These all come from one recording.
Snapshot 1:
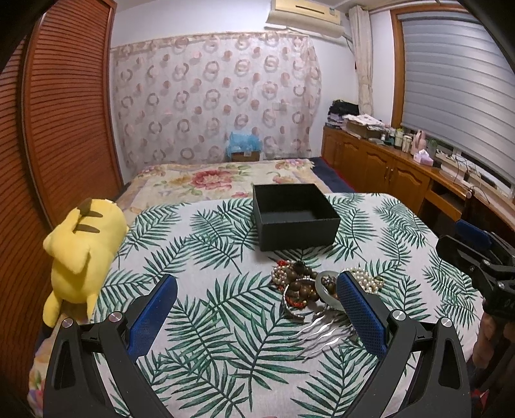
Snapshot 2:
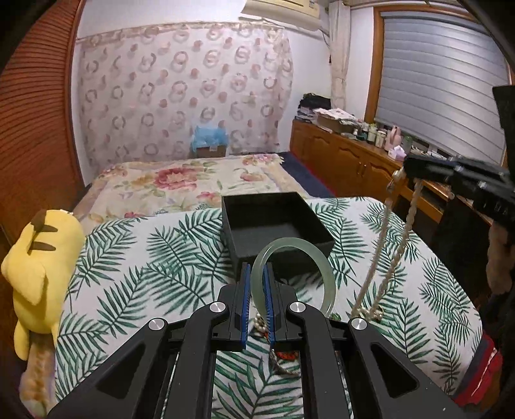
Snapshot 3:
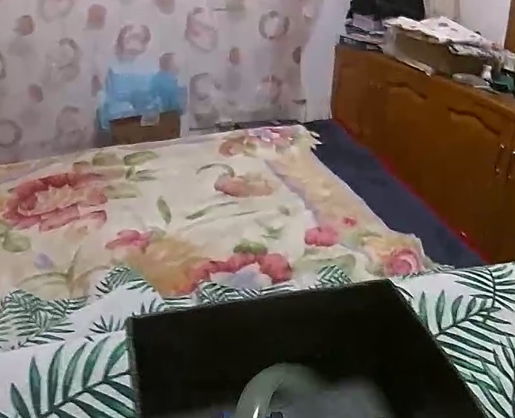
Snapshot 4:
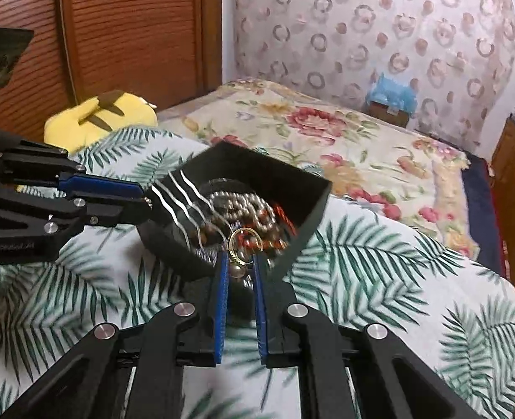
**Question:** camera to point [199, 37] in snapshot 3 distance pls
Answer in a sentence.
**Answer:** Seen from the camera, point [199, 37] in snapshot 3 lies at a depth of 73.9 inches.

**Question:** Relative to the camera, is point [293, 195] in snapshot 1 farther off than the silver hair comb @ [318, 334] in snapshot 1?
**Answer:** yes

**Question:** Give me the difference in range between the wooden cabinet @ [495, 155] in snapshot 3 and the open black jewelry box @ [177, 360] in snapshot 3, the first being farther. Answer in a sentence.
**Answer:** Seen from the camera, the wooden cabinet @ [495, 155] in snapshot 3 lies further off than the open black jewelry box @ [177, 360] in snapshot 3 by about 45.0 inches.

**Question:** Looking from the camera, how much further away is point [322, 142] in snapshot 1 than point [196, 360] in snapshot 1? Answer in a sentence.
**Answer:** The range offset of point [322, 142] in snapshot 1 beyond point [196, 360] in snapshot 1 is 81.4 inches.

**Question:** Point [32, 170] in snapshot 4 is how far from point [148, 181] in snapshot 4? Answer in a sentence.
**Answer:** Going straight from point [148, 181] in snapshot 4 to point [32, 170] in snapshot 4 covers 7.3 inches.

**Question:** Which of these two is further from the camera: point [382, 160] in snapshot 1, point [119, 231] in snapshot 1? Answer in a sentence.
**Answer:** Comparing how far point [382, 160] in snapshot 1 and point [119, 231] in snapshot 1 are from the camera, the farther is point [382, 160] in snapshot 1.

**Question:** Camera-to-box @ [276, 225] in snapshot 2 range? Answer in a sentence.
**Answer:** Seen from the camera, the box @ [276, 225] in snapshot 2 lies at a depth of 13.5 inches.

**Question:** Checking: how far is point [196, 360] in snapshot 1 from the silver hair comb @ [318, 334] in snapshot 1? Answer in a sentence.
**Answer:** In the real scene, point [196, 360] in snapshot 1 and the silver hair comb @ [318, 334] in snapshot 1 are separated by 5.5 inches, point to point.

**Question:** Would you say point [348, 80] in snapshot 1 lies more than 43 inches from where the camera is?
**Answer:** yes

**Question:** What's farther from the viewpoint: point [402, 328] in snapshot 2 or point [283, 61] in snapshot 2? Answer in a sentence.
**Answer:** Between point [402, 328] in snapshot 2 and point [283, 61] in snapshot 2, the object deeper in the scene is point [283, 61] in snapshot 2.

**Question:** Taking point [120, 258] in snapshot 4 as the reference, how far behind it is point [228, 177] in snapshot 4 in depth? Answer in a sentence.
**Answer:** The depth of point [228, 177] in snapshot 4 exceeds that of point [120, 258] in snapshot 4 by 2.6 inches.

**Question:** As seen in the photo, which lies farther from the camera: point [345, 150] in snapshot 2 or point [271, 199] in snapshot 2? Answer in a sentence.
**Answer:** Ranking point [345, 150] in snapshot 2 and point [271, 199] in snapshot 2 by depth, the farther comes out as point [345, 150] in snapshot 2.

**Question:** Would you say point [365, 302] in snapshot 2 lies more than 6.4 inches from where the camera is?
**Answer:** yes

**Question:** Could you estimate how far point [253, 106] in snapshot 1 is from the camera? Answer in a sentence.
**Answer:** Relative to the camera, point [253, 106] in snapshot 1 sits at a depth of 74.1 inches.

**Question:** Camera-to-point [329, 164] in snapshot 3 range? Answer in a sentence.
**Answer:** The range from the camera to point [329, 164] in snapshot 3 is 47.8 inches.

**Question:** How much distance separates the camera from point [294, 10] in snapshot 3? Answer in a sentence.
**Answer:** From the lens, point [294, 10] in snapshot 3 is about 75.7 inches away.

